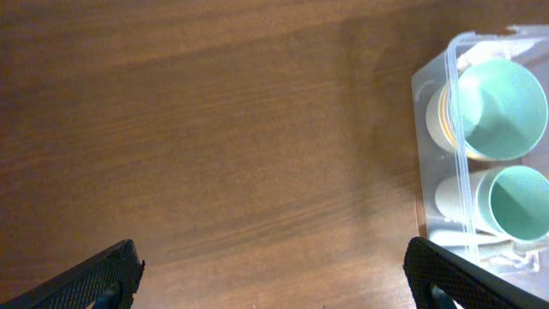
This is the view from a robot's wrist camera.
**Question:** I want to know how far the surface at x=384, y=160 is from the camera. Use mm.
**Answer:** 383 millimeters

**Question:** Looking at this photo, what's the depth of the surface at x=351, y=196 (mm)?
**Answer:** 377 millimeters

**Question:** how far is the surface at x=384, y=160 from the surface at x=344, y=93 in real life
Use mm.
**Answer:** 108 millimeters

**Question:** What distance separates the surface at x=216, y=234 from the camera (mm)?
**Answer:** 364 millimeters

